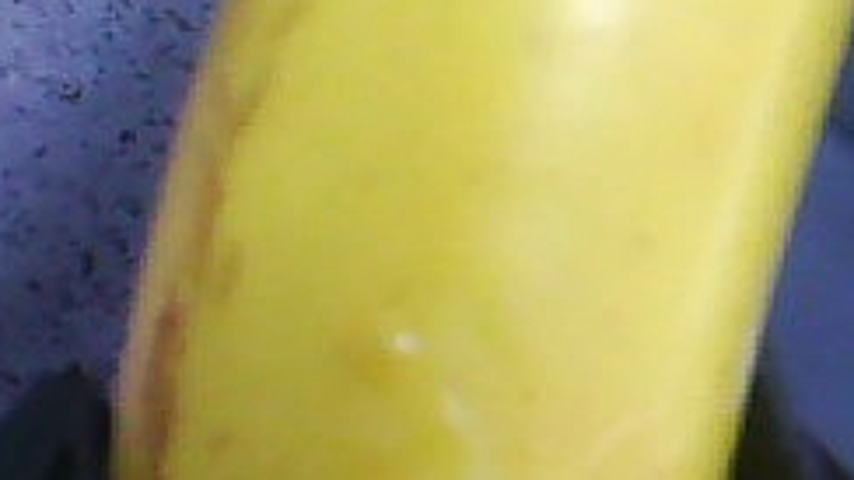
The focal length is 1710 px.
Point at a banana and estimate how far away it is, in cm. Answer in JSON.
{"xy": [509, 106], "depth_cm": 9.6}
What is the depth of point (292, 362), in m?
0.096
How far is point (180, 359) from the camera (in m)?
0.101
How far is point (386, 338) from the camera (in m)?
0.094
